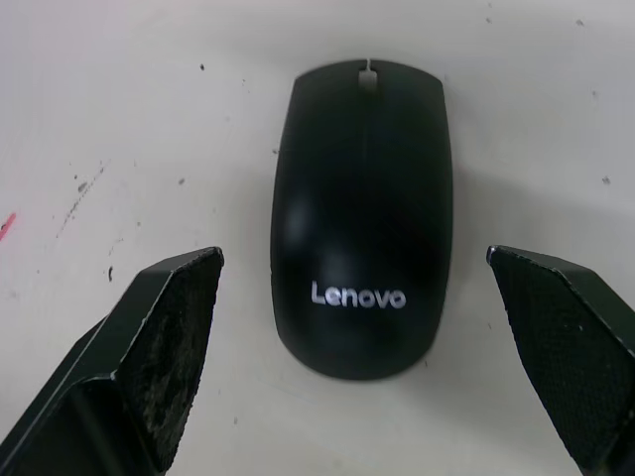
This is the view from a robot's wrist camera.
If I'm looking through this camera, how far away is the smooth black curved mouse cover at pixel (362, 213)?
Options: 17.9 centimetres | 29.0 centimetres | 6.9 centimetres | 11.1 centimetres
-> 11.1 centimetres
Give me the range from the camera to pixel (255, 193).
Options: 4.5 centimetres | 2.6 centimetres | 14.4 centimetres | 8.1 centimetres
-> 14.4 centimetres
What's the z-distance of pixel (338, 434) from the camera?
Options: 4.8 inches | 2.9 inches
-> 4.8 inches
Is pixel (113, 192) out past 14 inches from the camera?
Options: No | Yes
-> No
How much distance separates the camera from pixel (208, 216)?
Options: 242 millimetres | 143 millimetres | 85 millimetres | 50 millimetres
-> 143 millimetres
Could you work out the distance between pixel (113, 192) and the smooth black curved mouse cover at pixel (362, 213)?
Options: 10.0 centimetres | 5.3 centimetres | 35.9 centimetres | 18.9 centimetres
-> 10.0 centimetres
